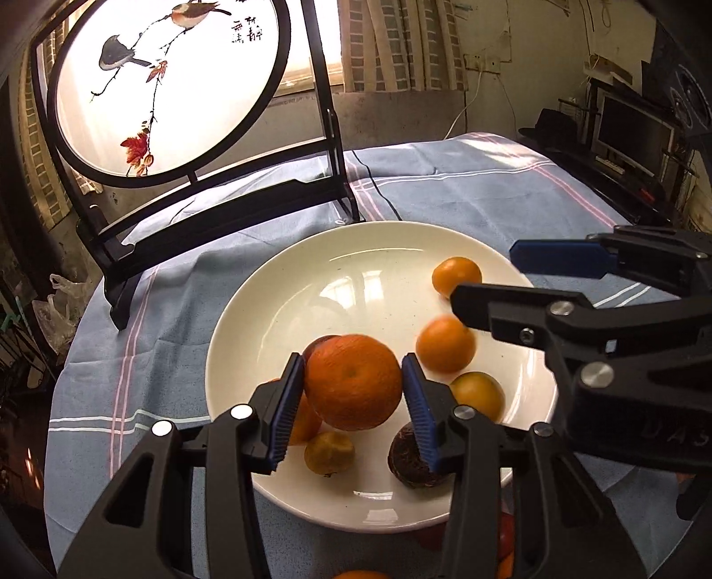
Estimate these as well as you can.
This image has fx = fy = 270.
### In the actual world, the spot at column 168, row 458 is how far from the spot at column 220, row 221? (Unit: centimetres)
30.5

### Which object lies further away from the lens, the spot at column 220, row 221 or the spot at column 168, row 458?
spot at column 220, row 221

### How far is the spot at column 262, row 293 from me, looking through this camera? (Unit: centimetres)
23.2

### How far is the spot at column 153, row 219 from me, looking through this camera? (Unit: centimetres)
43.0

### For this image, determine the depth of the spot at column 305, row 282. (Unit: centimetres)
25.1

